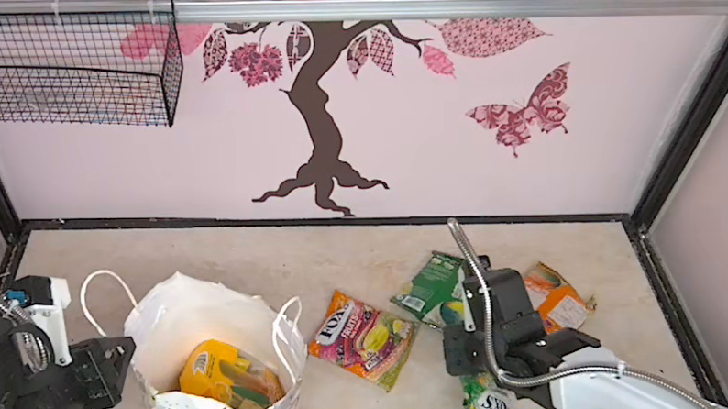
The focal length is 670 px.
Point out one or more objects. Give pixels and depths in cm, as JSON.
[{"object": "black wire basket", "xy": [113, 46], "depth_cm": 95.6}]
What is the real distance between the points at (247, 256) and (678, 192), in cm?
78.1
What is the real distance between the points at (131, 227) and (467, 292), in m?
0.72
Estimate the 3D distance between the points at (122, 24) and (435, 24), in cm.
45.7
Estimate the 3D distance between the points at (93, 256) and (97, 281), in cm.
52.2
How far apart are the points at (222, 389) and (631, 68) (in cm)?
83.2
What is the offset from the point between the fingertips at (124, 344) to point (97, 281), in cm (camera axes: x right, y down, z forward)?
-1.4, -7.1, -5.2
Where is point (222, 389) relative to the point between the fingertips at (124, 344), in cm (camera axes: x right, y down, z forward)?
9.6, 6.9, 12.0
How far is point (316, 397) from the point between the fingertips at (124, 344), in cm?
36.0
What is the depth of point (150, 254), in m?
1.19
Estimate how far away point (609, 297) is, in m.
1.11
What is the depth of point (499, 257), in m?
1.20
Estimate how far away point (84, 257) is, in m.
1.19
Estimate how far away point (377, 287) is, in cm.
113.5
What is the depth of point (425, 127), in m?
1.15
